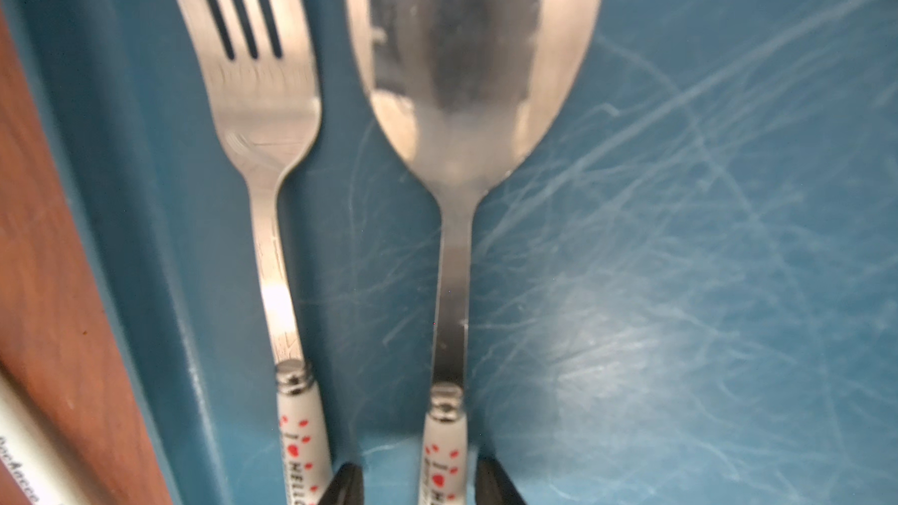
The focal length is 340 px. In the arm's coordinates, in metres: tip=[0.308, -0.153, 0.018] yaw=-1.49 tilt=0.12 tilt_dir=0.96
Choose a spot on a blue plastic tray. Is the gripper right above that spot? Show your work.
Blue plastic tray: pixel (678, 336)
Where the gripper would land: (425, 465)
Error right in the picture ≈ 0.057 m
Error up in the picture ≈ 0.043 m
Picture right, in the arm's axes = (cos(yaw), sin(yaw)) = (cos(-1.49), sin(-1.49)) = (0.081, -0.997)
Picture up, in the arm's axes = (-sin(yaw), cos(yaw)) = (0.997, 0.081)
Move = error right * picture right + error up * picture up = 0.057 * (0.081, -0.997) + 0.043 * (0.997, 0.081) = (0.047, -0.053) m
Goal = tip + move = (0.308, -0.153) + (0.047, -0.053) = (0.355, -0.206) m
Length of the move = sqrt(0.047^2 + (-0.053)^2) = 0.071 m
Lined up (within 0.02 m)? 0.071 >= 0.02, so no
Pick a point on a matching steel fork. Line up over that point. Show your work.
Matching steel fork: pixel (261, 101)
Where the gripper would land: (425, 465)
Error right in the picture ≈ -0.031 m
Error up in the picture ≈ 0.087 m
Picture right, in the arm's axes = (cos(yaw), sin(yaw)) = (cos(-1.49), sin(-1.49)) = (0.081, -0.997)
Picture up, in the arm's axes = (-sin(yaw), cos(yaw)) = (0.997, 0.081)
Move = error right * picture right + error up * picture up = -0.031 * (0.081, -0.997) + 0.087 * (0.997, 0.081) = (0.084, 0.038) m
Goal = tip + move = (0.308, -0.153) + (0.084, 0.038) = (0.392, -0.115) m
Length of the move = sqrt(0.084^2 + 0.038^2) = 0.092 m
Lined up to begin with (within 0.02 m)? 0.092 >= 0.02, so no
